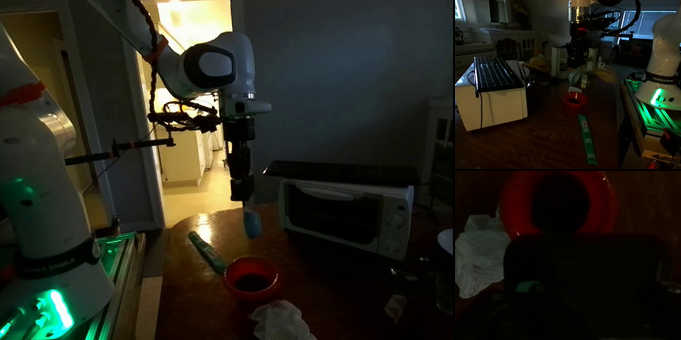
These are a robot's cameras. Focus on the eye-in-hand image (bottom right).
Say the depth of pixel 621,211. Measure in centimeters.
42.3 cm
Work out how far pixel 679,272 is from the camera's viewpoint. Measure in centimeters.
46.0 cm
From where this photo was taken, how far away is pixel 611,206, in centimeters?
37.4 cm
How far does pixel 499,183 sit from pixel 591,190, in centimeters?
13.3 cm
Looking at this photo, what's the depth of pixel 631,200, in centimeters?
41.6 cm
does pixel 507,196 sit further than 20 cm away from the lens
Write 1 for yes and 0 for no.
1
